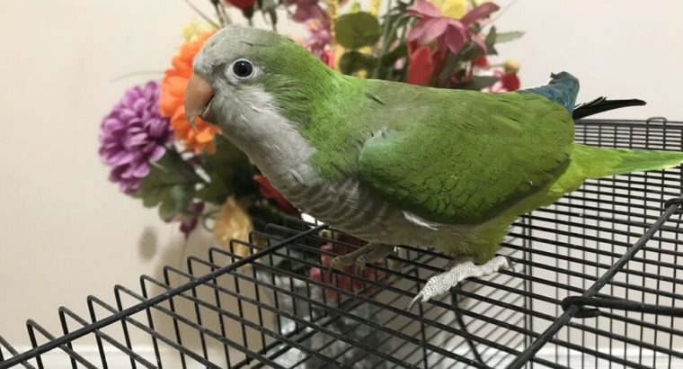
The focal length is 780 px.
depth reading for the purple flower at pixel [134, 136] (m) ... 0.585
the orange flower at pixel [178, 98] camera range (m) ... 0.545
the spot at pixel [236, 183] depth value (m) ... 0.610
d(the purple flower at pixel [134, 136], the orange flower at pixel [178, 98]) (m) ... 0.062
the spot at pixel [85, 85] distance from the spot at pixel [236, 183] (m) ... 0.223
camera-to-spot at pixel [135, 220] distance (m) ... 0.763
line length the spot at pixel [59, 253] to the spot at pixel [135, 220] (m) ... 0.093
